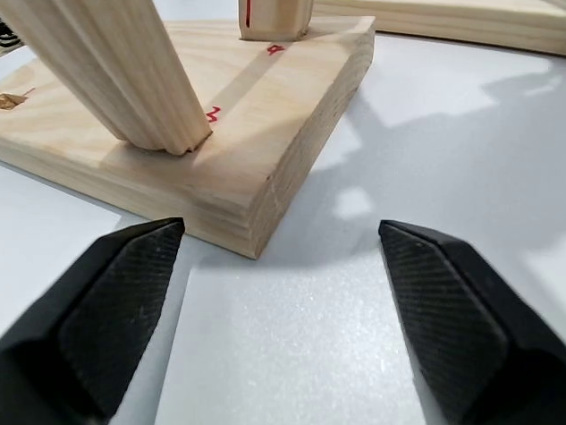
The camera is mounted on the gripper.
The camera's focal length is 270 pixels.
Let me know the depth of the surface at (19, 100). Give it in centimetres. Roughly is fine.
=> 16 cm
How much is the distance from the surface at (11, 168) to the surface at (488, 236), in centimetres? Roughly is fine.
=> 27 cm
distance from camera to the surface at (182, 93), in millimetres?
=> 100 mm
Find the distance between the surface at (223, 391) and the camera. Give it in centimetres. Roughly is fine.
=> 8 cm
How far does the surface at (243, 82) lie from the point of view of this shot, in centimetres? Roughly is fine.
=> 14 cm
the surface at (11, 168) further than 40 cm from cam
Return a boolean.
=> False
